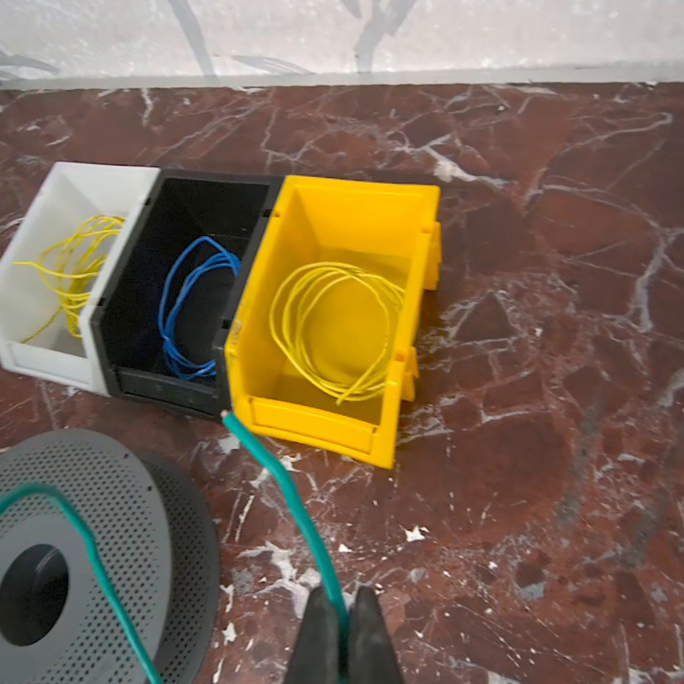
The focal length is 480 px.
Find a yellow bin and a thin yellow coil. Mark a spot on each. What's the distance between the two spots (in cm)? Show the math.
Yellow bin: pixel (360, 224), depth ≈ 37.9 cm
Thin yellow coil: pixel (318, 277), depth ≈ 39.2 cm
Difference in the image plane ≈ 5.1 cm
Depth difference = 39.2 - 37.9 = 1.3 cm
Total distance = √(difference in the image plane² + depth difference²) = √(5.1² + 1.3²) = 5.3 cm
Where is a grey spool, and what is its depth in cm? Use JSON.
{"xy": [23, 677], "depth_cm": 28.7}
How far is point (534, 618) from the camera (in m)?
0.293
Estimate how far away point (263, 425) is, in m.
0.346
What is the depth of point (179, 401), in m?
0.371
